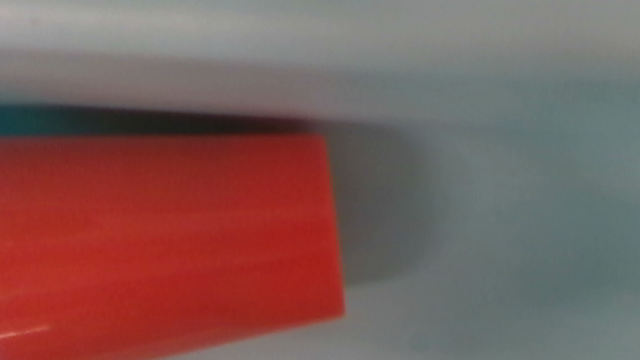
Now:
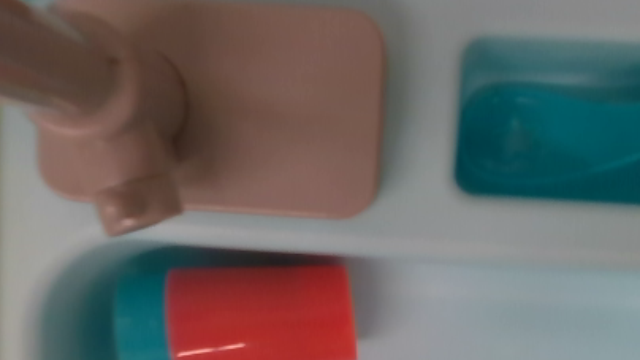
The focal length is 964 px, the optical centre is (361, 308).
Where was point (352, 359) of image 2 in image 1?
[336, 313]
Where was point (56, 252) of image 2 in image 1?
out of view
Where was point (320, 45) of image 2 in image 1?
out of view
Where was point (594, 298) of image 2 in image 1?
out of view
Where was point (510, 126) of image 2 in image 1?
out of view
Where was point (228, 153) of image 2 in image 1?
out of view
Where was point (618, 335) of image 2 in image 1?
out of view
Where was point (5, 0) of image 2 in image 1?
out of view
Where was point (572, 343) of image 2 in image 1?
out of view
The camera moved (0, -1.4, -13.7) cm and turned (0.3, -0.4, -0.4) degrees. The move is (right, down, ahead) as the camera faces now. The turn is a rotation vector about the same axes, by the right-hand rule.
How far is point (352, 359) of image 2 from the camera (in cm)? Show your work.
In image 1: (336, 313)
Lens distortion: small
Corrected for the turn = (336, 313) rotated by (-0.3, 0.4, 0.4) degrees = (343, 318)
Shift in y = 318 − 359 = -41 px
Pixels from centre = 318 − 308 = 10 px
Depth = (focal length × move down − pixels from centre × move ahead) / shift = (964 × (-1.4) − 10 × (-13.7)) / (-41) = (-1349.6 − (-137)) / (-41) = -1212.6 / (-41) = 29.6 cm
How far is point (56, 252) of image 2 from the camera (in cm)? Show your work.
In image 1: out of view, so can't triangulate
Depth by eye ≈ 25.5 cm
